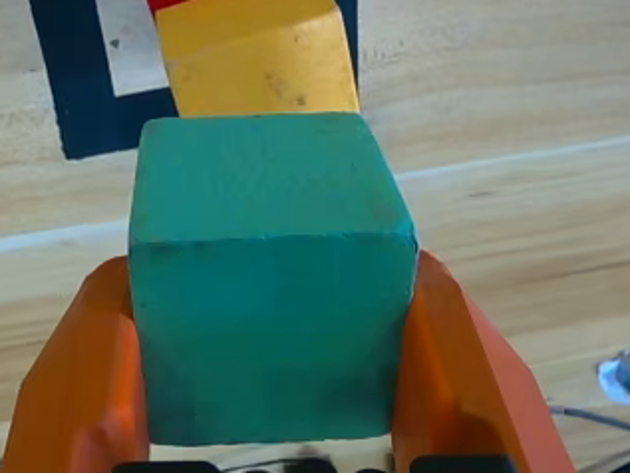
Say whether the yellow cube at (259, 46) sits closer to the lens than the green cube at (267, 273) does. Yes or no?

No

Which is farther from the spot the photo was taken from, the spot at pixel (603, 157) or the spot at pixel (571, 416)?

The spot at pixel (571, 416)

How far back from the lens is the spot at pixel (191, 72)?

Roughly 170 mm

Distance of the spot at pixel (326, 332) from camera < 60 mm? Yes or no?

No

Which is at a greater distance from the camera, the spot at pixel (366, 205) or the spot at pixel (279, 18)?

The spot at pixel (279, 18)

